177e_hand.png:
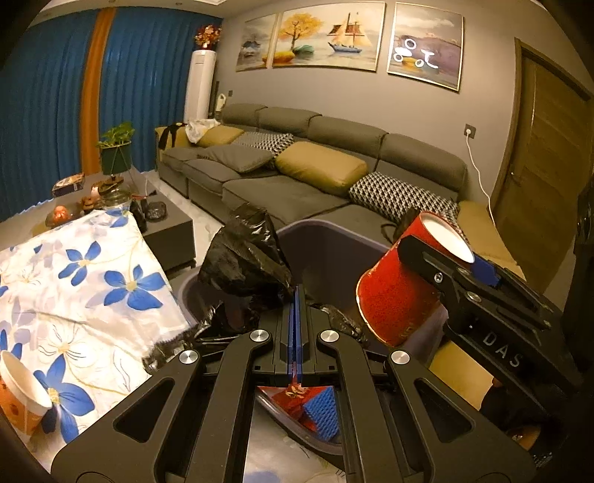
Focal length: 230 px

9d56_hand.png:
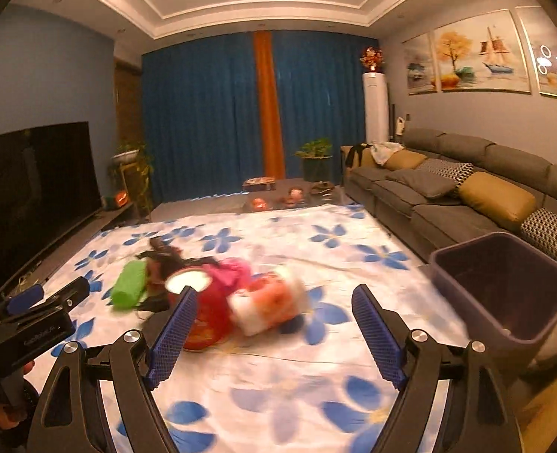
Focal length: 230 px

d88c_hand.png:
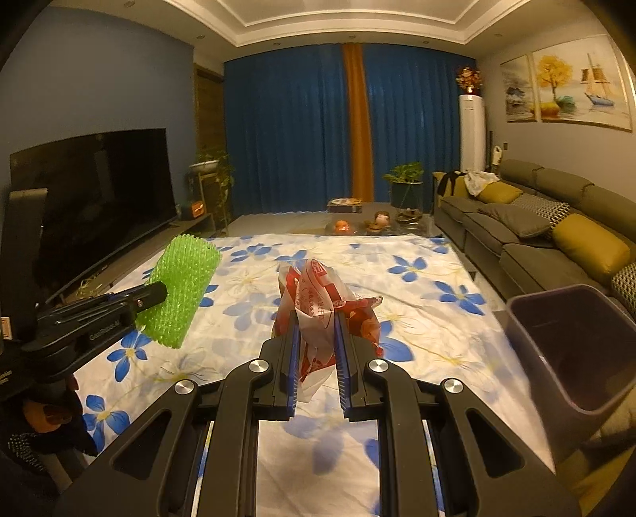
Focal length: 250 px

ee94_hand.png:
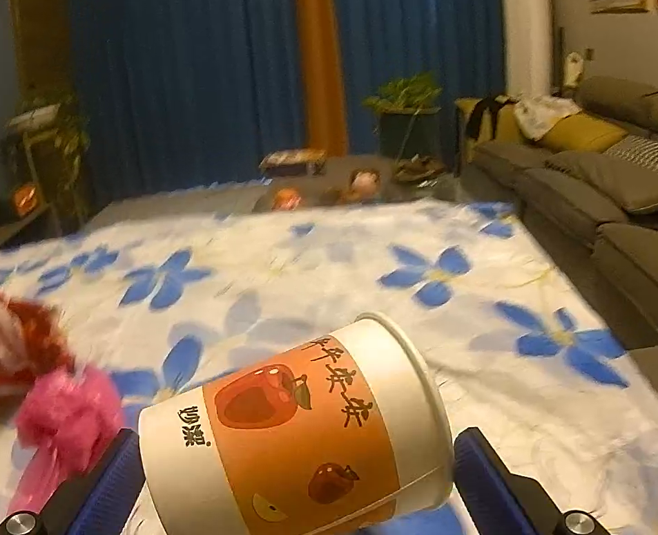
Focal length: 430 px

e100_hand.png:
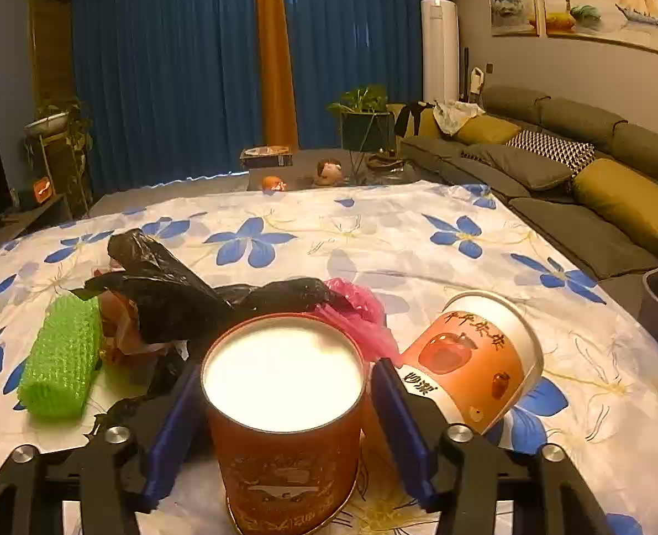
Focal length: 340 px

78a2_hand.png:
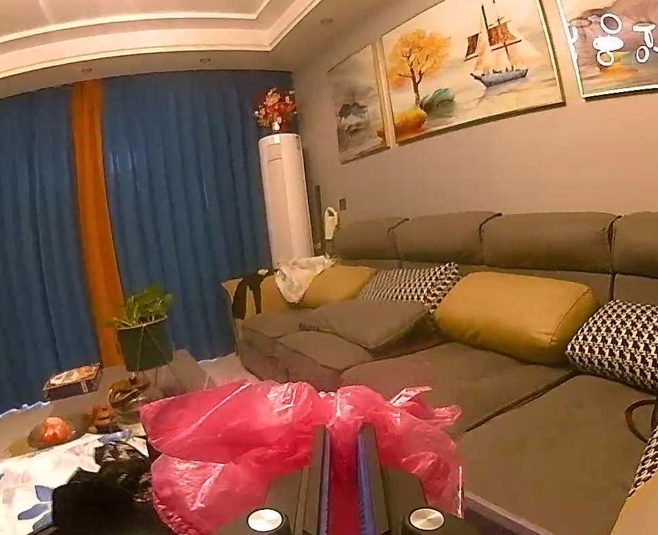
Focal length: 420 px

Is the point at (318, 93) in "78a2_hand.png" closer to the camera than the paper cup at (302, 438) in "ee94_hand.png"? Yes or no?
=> No
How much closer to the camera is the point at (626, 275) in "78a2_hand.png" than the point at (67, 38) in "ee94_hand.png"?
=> 1.23 m
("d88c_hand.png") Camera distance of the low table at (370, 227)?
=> ~1.30 m
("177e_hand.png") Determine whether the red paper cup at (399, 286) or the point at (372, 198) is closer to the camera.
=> The red paper cup at (399, 286)
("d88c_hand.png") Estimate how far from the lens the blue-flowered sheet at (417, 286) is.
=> ~0.40 m
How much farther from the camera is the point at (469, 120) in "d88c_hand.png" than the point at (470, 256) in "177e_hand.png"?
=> 2.11 m
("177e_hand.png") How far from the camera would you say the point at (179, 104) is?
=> ~2.40 m
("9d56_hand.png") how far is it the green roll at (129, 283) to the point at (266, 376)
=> ~0.25 m
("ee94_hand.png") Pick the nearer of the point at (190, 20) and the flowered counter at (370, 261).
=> The flowered counter at (370, 261)
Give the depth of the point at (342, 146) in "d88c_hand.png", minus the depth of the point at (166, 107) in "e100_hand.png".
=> 0.38 m
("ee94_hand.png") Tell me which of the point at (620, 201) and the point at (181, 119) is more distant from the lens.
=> The point at (181, 119)
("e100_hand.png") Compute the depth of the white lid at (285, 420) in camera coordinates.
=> ~0.08 m
